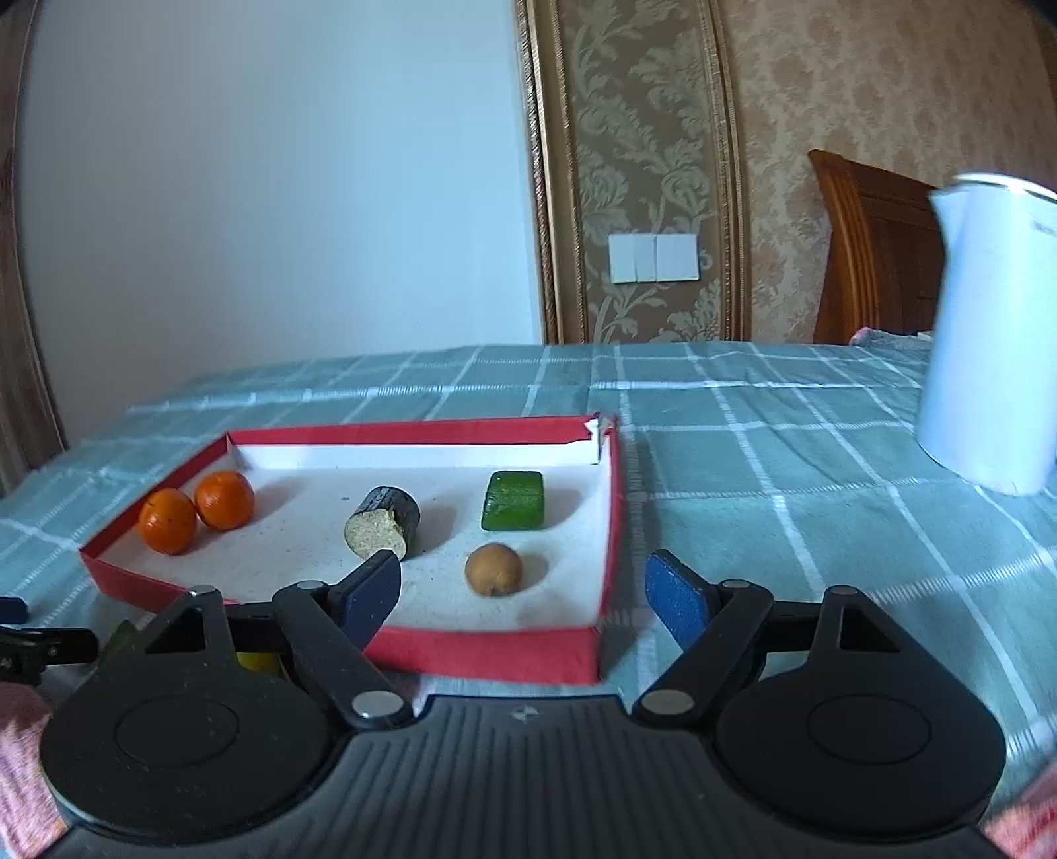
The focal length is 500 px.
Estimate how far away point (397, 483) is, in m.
0.331
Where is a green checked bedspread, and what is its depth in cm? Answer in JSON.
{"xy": [776, 466], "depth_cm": 31.3}
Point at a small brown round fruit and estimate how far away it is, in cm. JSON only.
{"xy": [493, 567], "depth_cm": 21.7}
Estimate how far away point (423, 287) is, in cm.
88.3
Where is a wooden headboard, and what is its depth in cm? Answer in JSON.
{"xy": [886, 246], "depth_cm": 80.6}
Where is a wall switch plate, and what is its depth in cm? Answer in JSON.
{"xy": [677, 248], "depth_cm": 82.6}
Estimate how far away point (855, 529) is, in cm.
23.8
